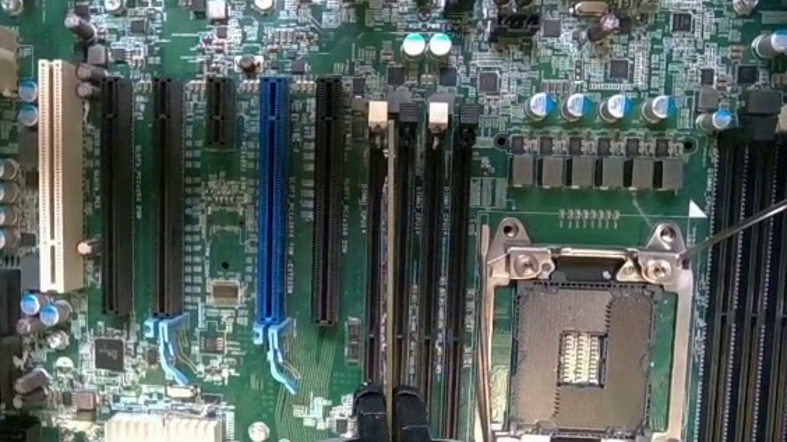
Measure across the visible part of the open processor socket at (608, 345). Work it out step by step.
Real span ≈ 7.6 cm
Endpoints: (482, 340), (687, 349)
Span in the image = √((687 − 482)² + (349 − 340)²) = 205 px
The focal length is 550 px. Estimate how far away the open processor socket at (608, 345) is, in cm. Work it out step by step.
Distance = focal length × real span / span in the image = 550 × 7.6 / 205 = 20.4 cm
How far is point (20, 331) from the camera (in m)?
0.208
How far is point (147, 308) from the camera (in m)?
0.217
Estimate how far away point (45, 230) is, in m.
0.203
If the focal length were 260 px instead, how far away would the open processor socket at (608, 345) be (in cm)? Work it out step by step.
Distance = focal length × real span / span in the image = 260 × 7.6 / 205 = 9.6 cm
